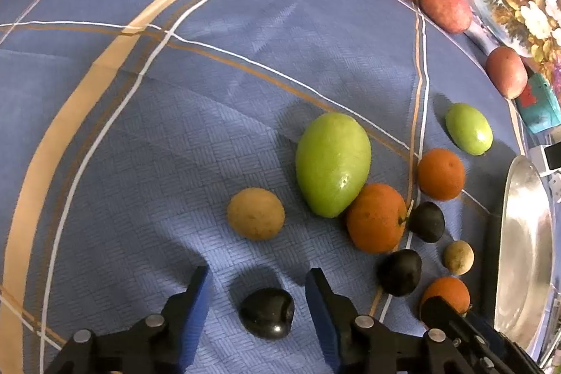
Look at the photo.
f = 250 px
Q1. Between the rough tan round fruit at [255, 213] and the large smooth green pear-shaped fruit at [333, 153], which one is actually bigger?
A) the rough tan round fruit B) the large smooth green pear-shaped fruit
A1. B)

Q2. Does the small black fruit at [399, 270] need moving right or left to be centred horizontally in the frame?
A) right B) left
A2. B)

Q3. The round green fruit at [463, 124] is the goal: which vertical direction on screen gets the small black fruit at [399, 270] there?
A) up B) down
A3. A)

